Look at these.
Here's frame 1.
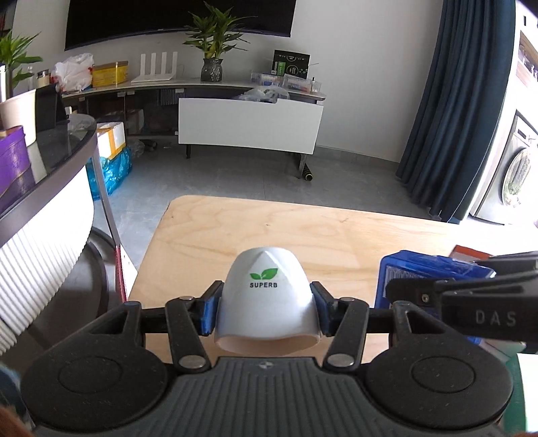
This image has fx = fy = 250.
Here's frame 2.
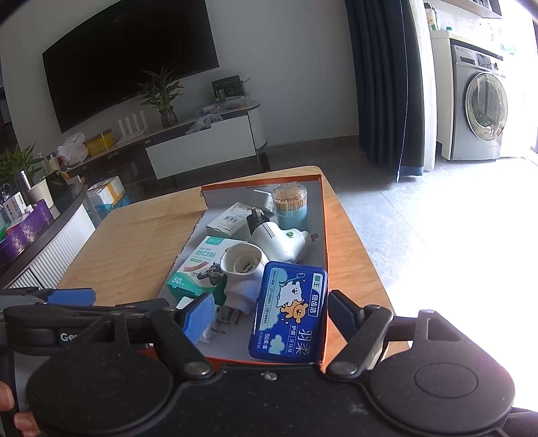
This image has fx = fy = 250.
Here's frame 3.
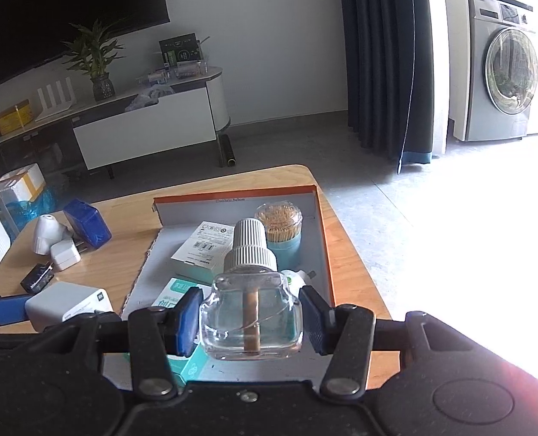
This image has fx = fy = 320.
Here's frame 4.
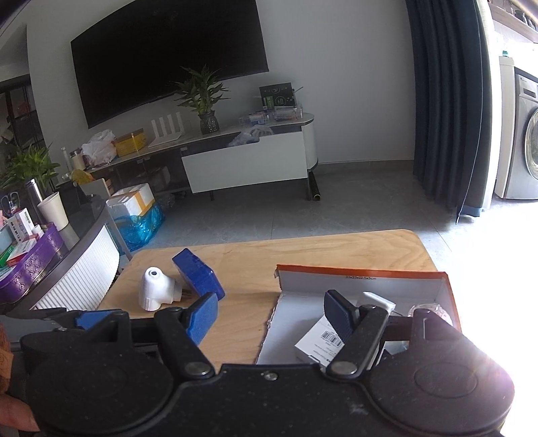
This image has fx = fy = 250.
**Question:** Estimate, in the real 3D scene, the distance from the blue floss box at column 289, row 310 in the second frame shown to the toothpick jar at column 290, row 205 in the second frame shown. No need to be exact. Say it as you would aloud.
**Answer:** One hundred sixty millimetres

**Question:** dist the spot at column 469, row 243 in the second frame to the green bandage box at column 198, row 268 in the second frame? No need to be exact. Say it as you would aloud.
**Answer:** One thousand seven millimetres

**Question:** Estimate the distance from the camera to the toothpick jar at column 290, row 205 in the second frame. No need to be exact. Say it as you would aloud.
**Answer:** Three hundred twenty-seven millimetres

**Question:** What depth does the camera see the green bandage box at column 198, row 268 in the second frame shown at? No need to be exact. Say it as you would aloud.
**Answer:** Two hundred ninety-six millimetres

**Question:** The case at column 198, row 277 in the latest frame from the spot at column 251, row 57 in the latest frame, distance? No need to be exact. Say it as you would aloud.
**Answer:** One thousand three hundred thirty-six millimetres

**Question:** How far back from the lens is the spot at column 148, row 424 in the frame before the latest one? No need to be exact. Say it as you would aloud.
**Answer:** Forty-four millimetres

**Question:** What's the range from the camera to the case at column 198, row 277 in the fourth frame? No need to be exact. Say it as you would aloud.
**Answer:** Three hundred eighteen millimetres

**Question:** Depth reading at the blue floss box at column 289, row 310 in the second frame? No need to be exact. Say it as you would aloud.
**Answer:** Two hundred six millimetres

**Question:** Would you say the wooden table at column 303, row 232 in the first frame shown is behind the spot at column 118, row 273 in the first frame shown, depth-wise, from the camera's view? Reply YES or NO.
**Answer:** NO

